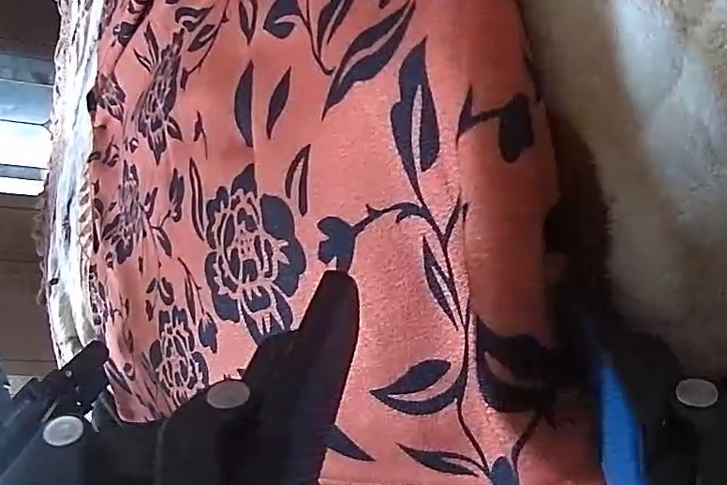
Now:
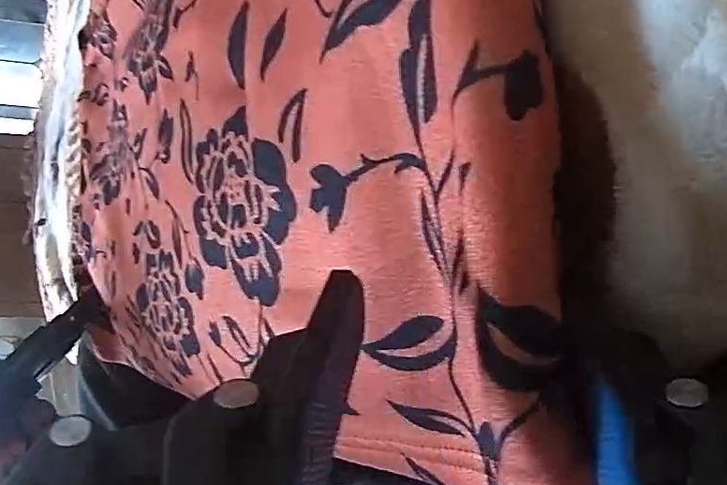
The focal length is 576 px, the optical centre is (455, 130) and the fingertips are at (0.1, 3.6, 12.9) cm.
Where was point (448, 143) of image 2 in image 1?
[453, 190]
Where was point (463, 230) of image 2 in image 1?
[464, 269]
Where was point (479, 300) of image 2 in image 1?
[479, 332]
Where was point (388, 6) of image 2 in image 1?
[384, 60]
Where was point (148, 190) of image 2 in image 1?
[160, 248]
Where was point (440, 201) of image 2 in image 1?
[448, 245]
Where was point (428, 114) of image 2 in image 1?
[427, 163]
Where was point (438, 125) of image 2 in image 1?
[441, 172]
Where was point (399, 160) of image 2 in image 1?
[400, 210]
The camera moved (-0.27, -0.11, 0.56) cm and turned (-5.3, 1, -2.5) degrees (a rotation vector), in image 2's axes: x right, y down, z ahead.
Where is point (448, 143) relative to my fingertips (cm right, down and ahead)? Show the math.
In image 1: (453, 190)
Lens distortion: too large to triangulate
Estimated depth ≈ 11.6 cm
Right of the camera = (x − centre x) × depth ÷ focal length = (448 − 455) × 11.6 ÷ 576 = -0.1 cm
Down from the camera = (y − centre y) × depth ÷ focal length = (143 − 130) × 11.6 ÷ 576 = 0.3 cm
From the fingertips = (right, down, depth) − fingertips = (-0.1, 0.3, 11.6) − (0.1, 3.6, 12.9) = (-0.2, -3.3, -1.3) cm
Would the fingertips close on that exact spot? no
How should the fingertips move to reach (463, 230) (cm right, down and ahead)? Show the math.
In image 1: (464, 269)
Lens distortion: too large to triangulate
Estimated depth ≈ 11.0 cm
Right of the camera = (x − centre x) × depth ÷ focal length = (463 − 455) × 11.0 ÷ 576 = 0.2 cm
Down from the camera = (y − centre y) × depth ÷ focal length = (230 − 130) × 11.0 ÷ 576 = 1.9 cm
From the fingertips = (right, down, depth) − fingertips = (0.2, 1.9, 11.0) − (0.1, 3.6, 12.9) = (0.1, -1.7, -1.9) cm
Would the fingertips close on that exact spot? no
